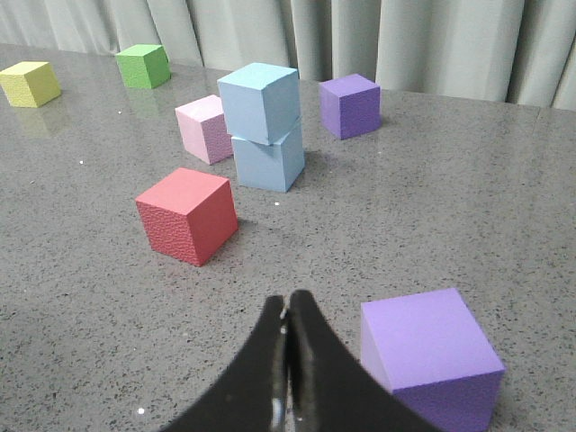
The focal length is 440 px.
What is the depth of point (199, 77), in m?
0.83
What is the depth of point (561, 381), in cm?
28.8
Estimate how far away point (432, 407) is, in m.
0.24
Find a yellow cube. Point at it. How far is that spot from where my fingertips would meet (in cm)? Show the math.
Where the fingertips would meet: pixel (296, 327), depth ≈ 11.7 cm
Yellow cube: pixel (29, 83), depth ≈ 75.5 cm
Forward = object depth − fingertip depth = 75.5 − 11.7 = 63.8 cm
Right of the fingertips ≈ -43.5 cm
Down from the fingertips ≈ -23.8 cm
Total distance = √(forward² + right² + down²) = √(63.8² + (-43.5)² + (-23.8)²) = 80.8 cm
